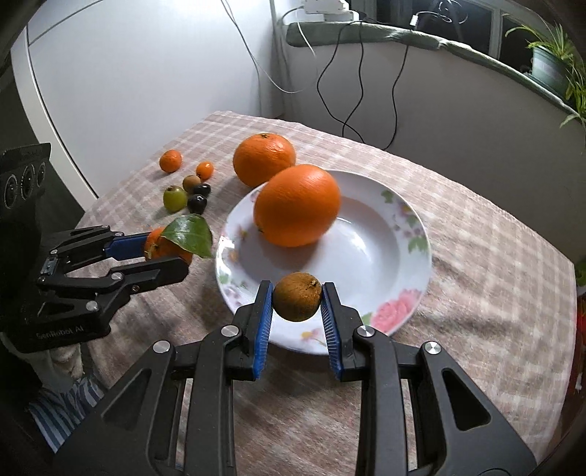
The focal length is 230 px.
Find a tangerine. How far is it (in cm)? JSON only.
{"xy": [265, 154], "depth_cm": 23.3}
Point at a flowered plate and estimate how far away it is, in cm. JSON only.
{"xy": [375, 253], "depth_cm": 19.4}
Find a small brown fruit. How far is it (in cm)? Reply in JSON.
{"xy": [297, 293], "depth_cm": 10.8}
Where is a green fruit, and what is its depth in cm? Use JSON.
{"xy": [174, 197], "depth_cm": 25.6}
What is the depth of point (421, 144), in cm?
49.9
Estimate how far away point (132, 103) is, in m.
0.314
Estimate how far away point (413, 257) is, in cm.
16.6
